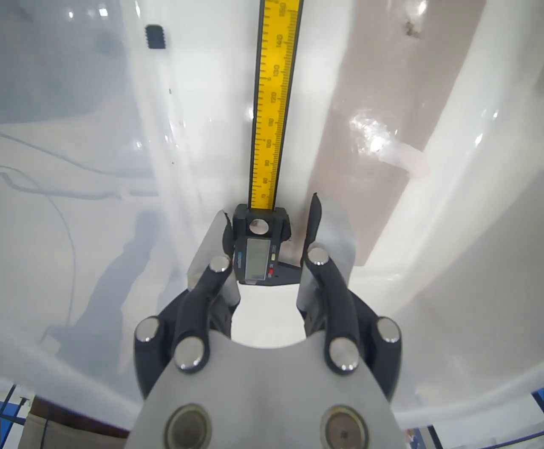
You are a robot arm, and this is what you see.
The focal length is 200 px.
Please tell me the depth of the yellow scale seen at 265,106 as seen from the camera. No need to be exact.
About 9 centimetres
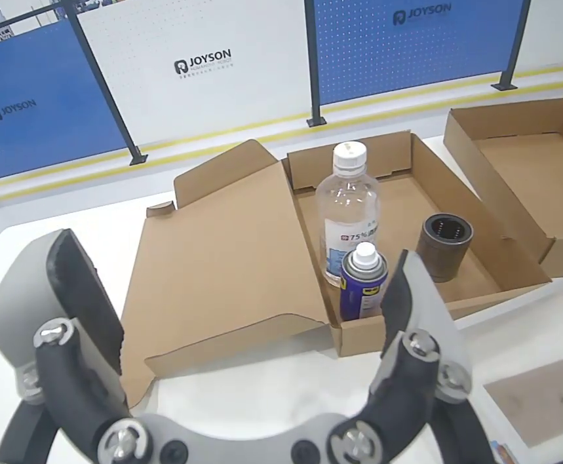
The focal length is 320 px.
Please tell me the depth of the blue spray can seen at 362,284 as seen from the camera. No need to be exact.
About 31 centimetres
